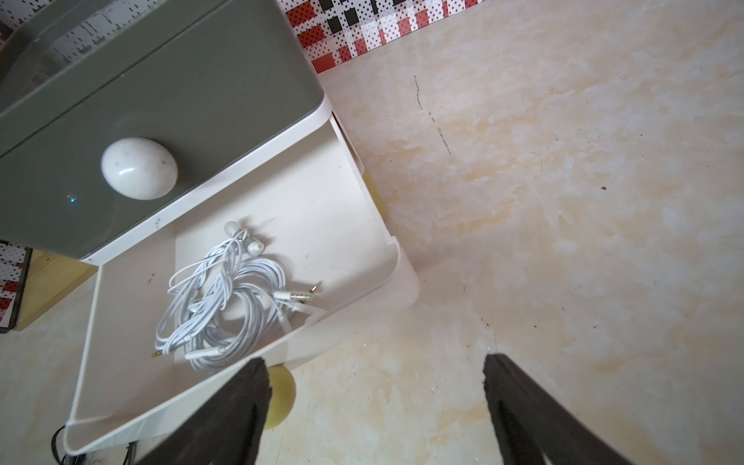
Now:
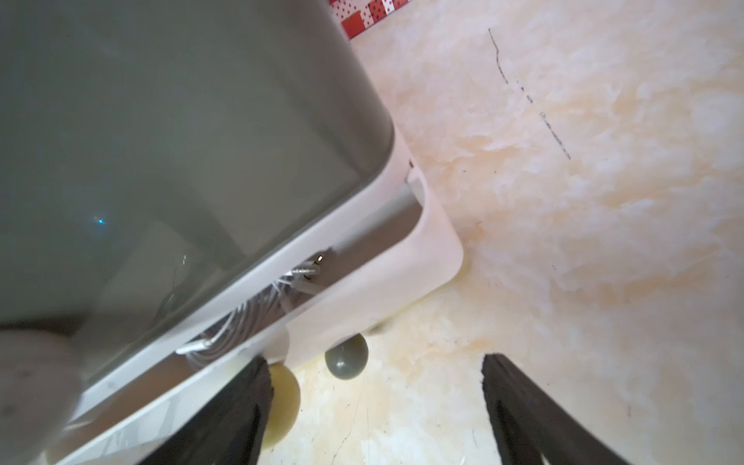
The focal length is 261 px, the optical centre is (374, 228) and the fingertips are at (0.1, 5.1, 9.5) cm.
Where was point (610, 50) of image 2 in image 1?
[477, 95]
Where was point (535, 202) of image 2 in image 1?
[429, 179]
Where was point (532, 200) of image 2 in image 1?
[428, 177]
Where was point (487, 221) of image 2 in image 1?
[401, 191]
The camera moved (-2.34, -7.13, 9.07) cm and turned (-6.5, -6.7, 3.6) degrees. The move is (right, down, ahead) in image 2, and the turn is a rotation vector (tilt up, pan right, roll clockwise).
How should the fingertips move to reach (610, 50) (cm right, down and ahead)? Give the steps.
Match in image 1: (477, 95)
Lens distortion: small
With the camera's turn undone = (477, 95) rotated by (6.5, 6.7, -3.6) degrees = (512, 38)
Disparity in x = 512 - 610 = -98 px
Pixels from centre = 512 - 374 = 138 px
Depth = (focal length · move right - pixels from centre · move ahead) / disparity = (261 · (-2.34) - 138 · 9.07) / (-98) = (-610.74 - 1251.66) / (-98) = -1862.4 / (-98) = 19.0 cm
Right of the camera ≈ 17.2 cm
Down from the camera ≈ -12.1 cm
From the fingertips = (right, down, depth) - fingertips = (17.2, -12.1, 19.0) - (0.1, 5.1, 9.5) = (17.1, -17.2, 9.5) cm
If I closed now, would that point be between the fingertips? no
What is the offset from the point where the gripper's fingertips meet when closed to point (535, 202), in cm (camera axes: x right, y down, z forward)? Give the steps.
Match in image 1: (429, 179)
Lens distortion: small
With the camera's turn undone = (429, 179) rotated by (6.5, 6.7, -3.6) degrees = (460, 141)
Disparity in x = 460 - 535 = -75 px
Pixels from centre = 460 - 374 = 86 px
Depth = (focal length · move right - pixels from centre · move ahead) / disparity = (261 · (-2.34) - 86 · 9.07) / (-75) = (-610.74 - 780.02) / (-75) = -1390.76 / (-75) = 18.5 cm
Right of the camera = (x - centre x) · depth / focal length = (535 - 374) · 18.5 / 261 = 11.4 cm
Down from the camera = (y - centre y) · depth / focal length = (202 - 228) · 18.5 / 261 = -1.8 cm
From the fingertips = (right, down, depth) - fingertips = (11.4, -1.8, 18.5) - (0.1, 5.1, 9.5) = (11.3, -6.9, 9.0) cm
If I closed now, would that point be between the fingertips? no
